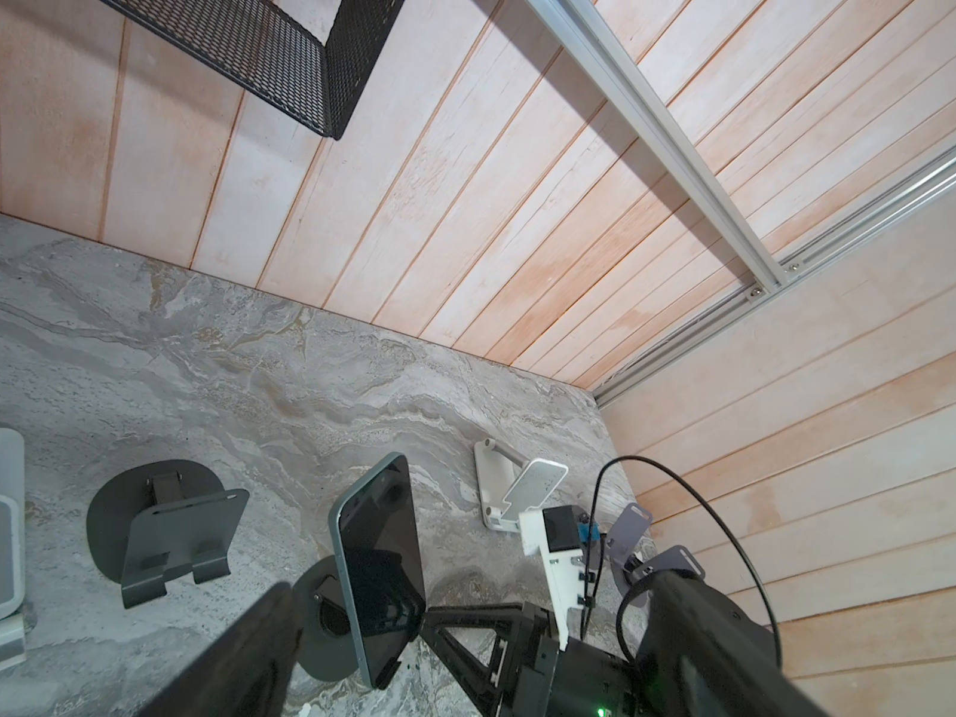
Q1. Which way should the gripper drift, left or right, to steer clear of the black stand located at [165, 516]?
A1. right

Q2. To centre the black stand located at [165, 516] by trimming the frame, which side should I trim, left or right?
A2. right

